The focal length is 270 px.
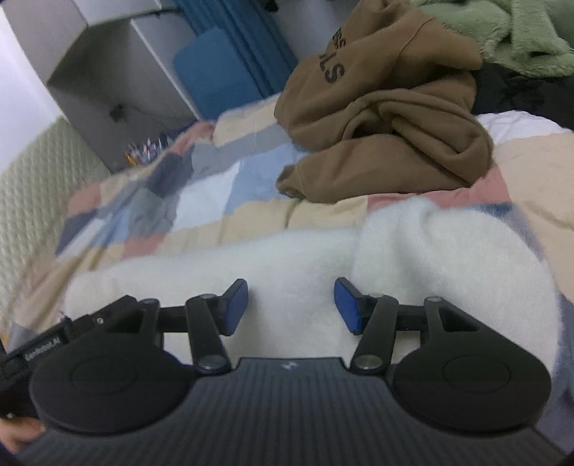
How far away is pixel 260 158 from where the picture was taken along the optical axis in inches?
20.64

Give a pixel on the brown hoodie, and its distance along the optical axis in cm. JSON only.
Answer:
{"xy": [387, 118], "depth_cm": 33.5}

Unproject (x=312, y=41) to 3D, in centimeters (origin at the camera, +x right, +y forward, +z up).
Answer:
(18.0, 187.9, 154.4)

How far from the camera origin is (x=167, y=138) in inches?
56.83

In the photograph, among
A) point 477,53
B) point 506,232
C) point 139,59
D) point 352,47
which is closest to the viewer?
point 506,232

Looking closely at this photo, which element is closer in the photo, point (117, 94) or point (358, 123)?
point (358, 123)

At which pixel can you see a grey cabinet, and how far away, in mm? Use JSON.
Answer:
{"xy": [107, 67], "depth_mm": 1158}

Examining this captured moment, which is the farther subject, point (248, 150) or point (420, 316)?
point (248, 150)

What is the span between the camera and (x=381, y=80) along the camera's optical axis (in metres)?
0.348

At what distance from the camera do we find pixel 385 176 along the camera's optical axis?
0.307 metres

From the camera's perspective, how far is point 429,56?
0.950 feet

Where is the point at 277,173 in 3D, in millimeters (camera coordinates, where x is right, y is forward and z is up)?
(-24, 454, 86)

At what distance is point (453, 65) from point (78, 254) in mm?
937

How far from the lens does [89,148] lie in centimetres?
110.4

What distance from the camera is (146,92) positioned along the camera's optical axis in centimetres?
133.6

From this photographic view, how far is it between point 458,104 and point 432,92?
0.043 meters

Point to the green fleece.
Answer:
[502, 32]

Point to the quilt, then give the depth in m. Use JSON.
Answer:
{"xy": [215, 200], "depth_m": 0.515}

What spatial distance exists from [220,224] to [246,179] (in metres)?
0.117

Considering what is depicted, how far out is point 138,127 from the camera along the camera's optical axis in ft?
4.834

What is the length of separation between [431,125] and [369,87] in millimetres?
136
